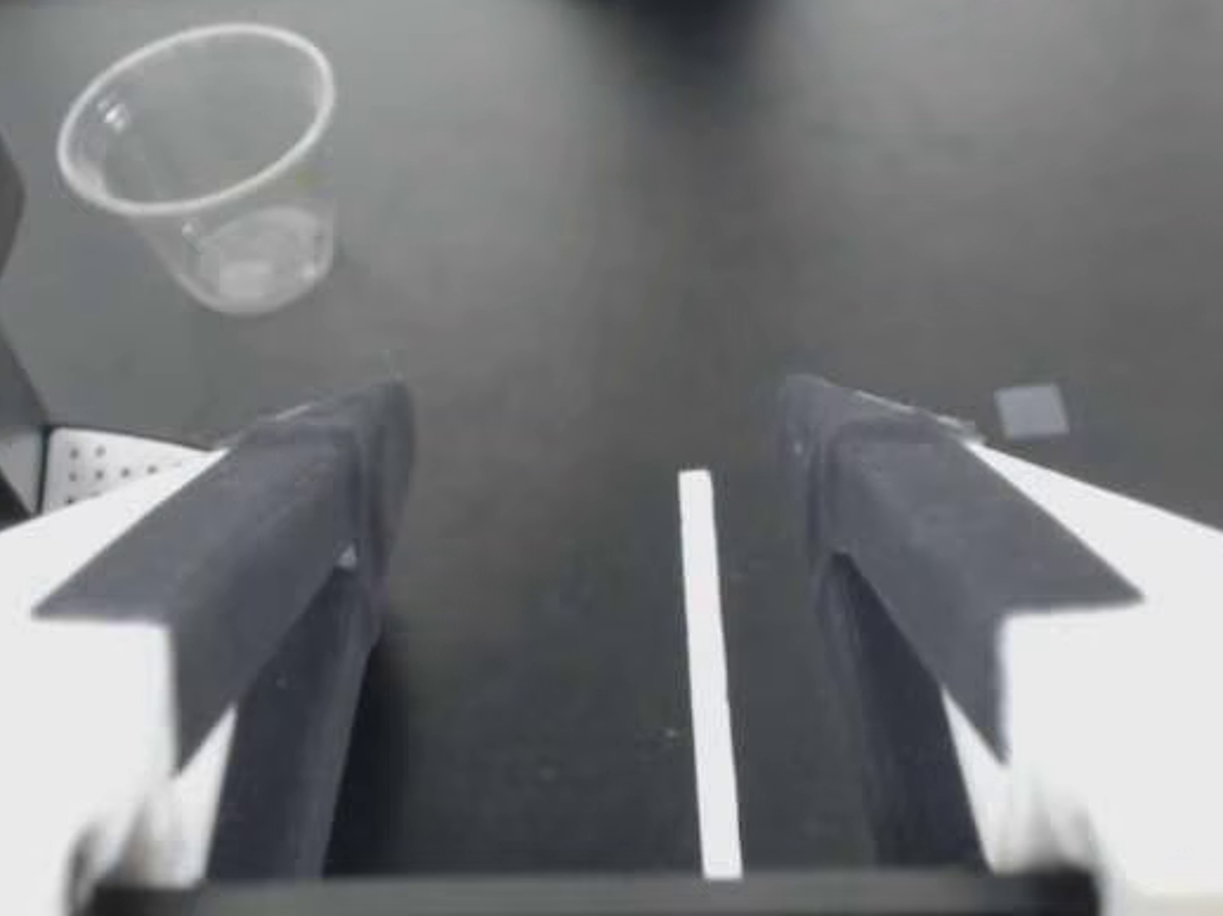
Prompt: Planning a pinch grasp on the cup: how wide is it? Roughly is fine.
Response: approx. 8 cm

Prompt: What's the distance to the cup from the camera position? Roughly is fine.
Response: approx. 52 cm

